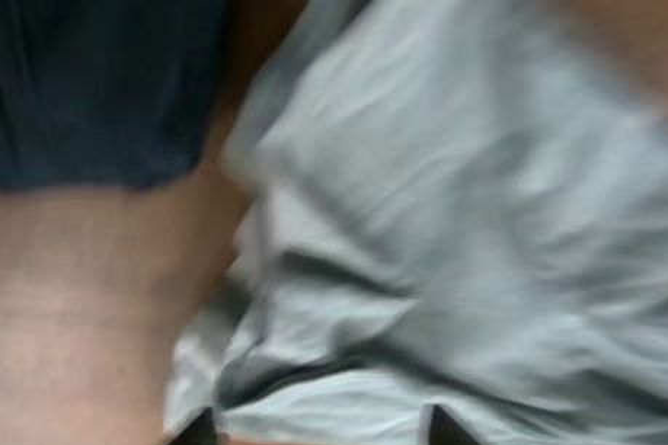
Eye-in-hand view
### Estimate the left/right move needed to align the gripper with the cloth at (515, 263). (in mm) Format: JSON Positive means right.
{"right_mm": 82}

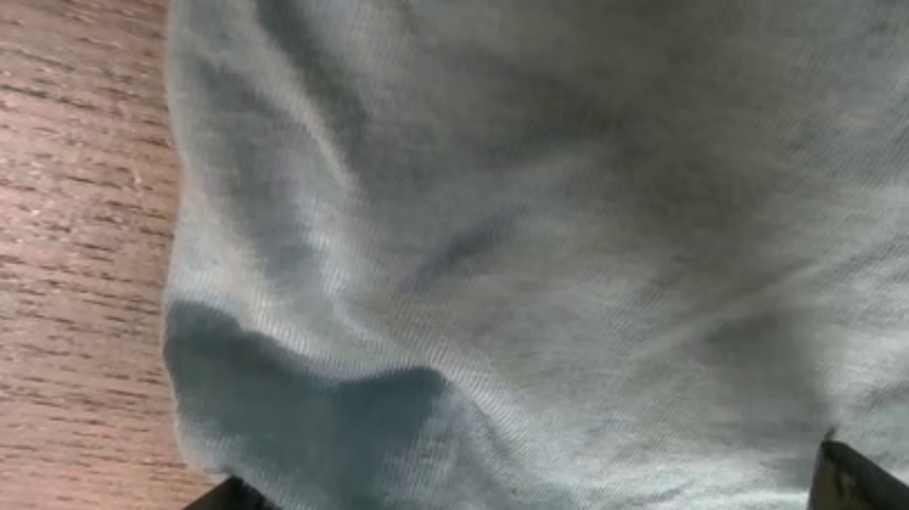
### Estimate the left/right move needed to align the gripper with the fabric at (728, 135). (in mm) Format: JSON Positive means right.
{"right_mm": 17}

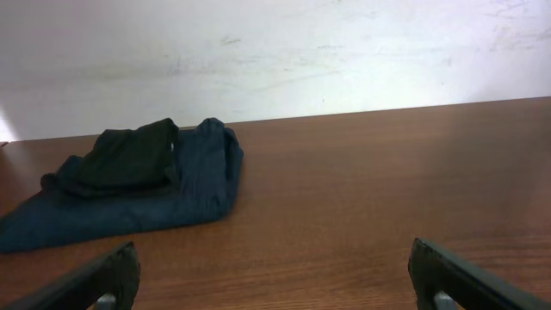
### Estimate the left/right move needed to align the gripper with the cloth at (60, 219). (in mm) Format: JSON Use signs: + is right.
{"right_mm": -251}

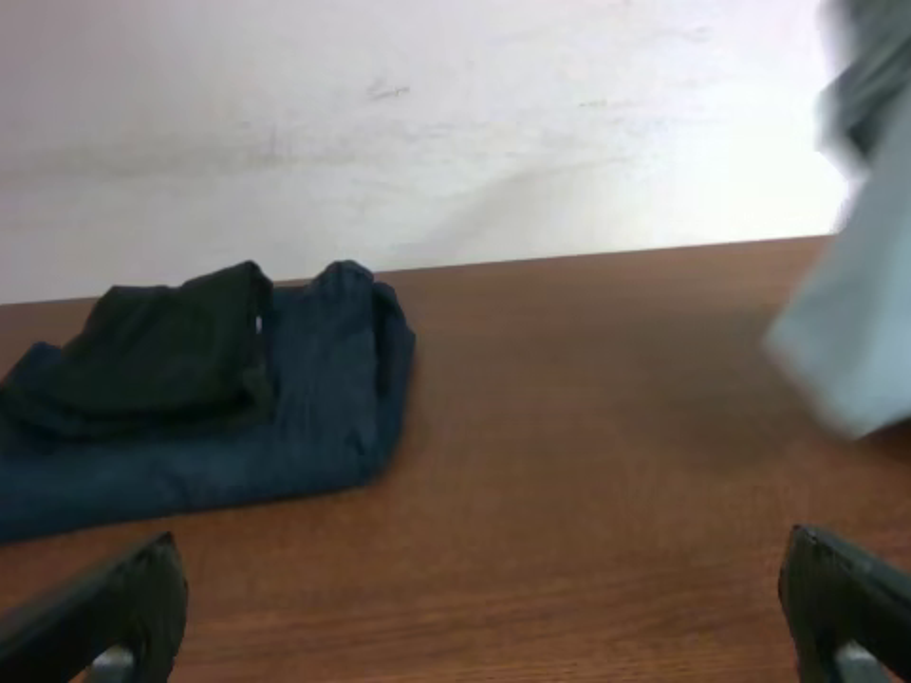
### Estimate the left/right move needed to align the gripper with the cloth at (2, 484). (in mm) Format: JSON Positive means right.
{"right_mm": -256}

